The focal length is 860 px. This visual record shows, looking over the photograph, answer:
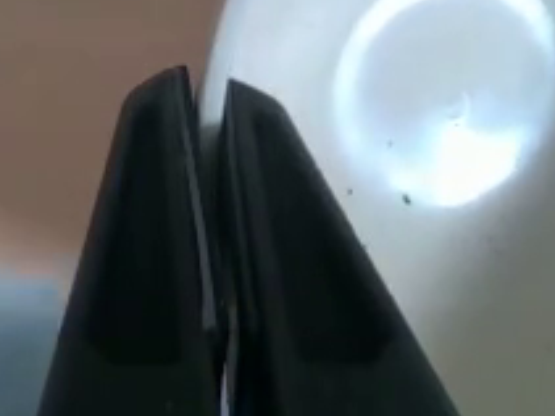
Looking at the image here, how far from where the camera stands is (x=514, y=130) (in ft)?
0.65

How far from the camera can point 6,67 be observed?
0.21m

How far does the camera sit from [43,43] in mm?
212

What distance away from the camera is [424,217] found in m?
0.19

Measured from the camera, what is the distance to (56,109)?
8.48 inches

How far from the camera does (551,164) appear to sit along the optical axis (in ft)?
0.66
